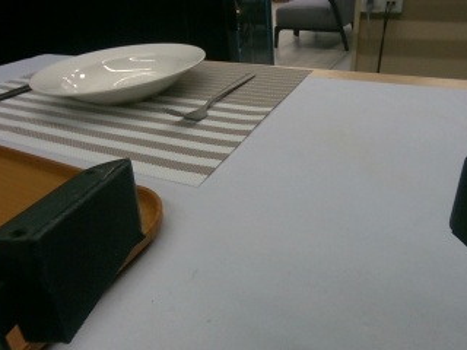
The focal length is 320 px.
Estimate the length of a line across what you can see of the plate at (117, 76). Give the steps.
True size ≈ 18.5 cm
Opposite edges: (31, 86), (193, 66)
Apparent size = √((193 - 31)² + (86 - 66)²) = 163 px
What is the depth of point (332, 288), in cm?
16.1
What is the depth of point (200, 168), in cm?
26.1
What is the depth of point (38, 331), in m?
0.061
